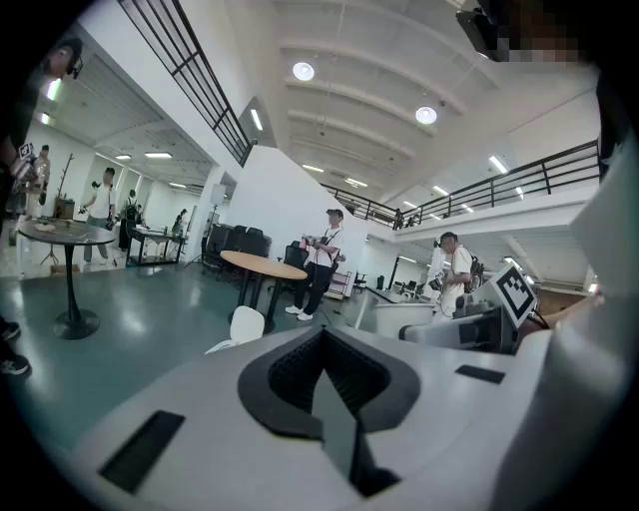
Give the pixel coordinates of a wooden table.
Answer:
[263, 264]

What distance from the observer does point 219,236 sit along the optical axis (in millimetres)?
2953

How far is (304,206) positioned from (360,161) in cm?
450.5

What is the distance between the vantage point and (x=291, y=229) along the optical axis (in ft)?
12.299

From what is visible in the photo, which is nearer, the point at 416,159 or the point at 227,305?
the point at 227,305

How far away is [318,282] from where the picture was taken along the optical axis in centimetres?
226.7

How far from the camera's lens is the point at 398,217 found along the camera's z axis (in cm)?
553.0

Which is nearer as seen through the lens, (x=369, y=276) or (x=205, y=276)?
(x=205, y=276)

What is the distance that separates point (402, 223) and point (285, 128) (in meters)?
6.166

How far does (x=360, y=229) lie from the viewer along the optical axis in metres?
3.929

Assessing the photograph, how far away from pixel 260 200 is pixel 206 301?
2924 mm

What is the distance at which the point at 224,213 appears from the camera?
18.505ft

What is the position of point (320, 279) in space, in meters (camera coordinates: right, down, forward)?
(0.008, 0.409, 2.268)

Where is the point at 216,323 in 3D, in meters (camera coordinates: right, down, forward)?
(-1.094, 0.745, 1.314)

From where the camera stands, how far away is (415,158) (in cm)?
478.8

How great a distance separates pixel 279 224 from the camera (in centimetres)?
372.9

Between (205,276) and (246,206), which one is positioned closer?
(205,276)

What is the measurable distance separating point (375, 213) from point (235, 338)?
5.873 meters
